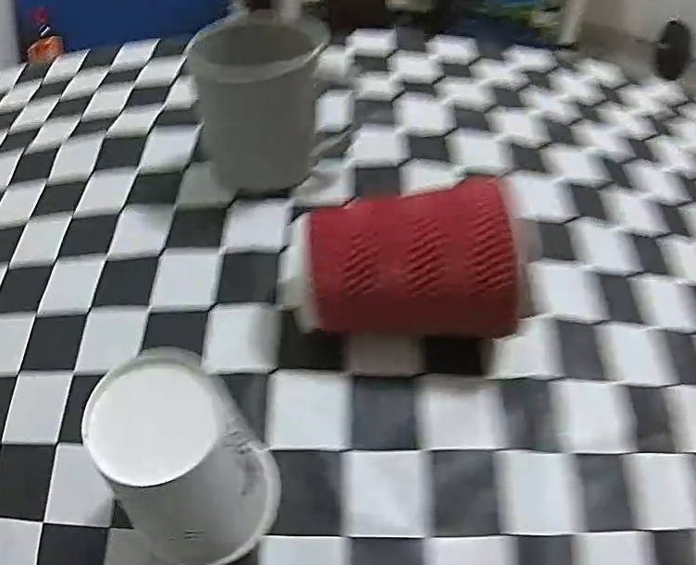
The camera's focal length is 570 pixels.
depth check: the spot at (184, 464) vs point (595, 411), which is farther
point (595, 411)
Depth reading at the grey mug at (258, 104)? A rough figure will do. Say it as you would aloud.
twelve inches
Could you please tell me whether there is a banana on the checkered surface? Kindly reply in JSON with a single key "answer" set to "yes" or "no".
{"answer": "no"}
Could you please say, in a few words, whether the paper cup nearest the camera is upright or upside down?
Upside down
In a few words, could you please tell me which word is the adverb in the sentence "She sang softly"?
The word "softly"
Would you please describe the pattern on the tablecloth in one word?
Checkered
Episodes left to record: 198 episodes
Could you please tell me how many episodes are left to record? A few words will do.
198 episodes
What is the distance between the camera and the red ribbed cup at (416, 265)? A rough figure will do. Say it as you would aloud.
ten inches
